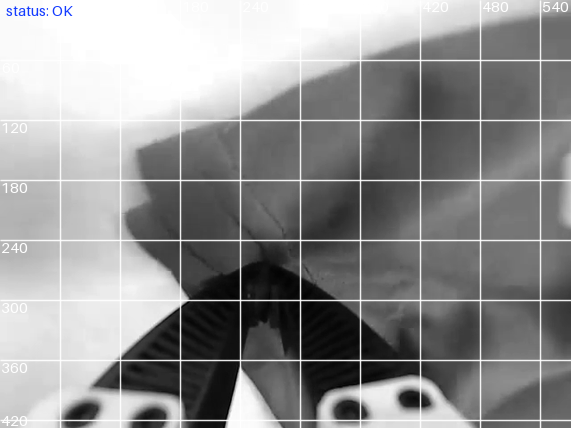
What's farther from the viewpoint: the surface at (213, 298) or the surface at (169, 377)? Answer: Of the two, the surface at (213, 298) and the surface at (169, 377), the farther is the surface at (213, 298).
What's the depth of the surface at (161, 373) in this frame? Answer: Measured from the camera, the surface at (161, 373) is 3 inches away.
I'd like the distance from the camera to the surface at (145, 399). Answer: The surface at (145, 399) lies at roughly 3 inches from the camera.
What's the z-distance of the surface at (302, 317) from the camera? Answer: In this image, the depth of the surface at (302, 317) is roughly 4 inches.
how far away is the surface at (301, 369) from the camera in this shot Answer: The image puts the surface at (301, 369) at a depth of 3 inches.
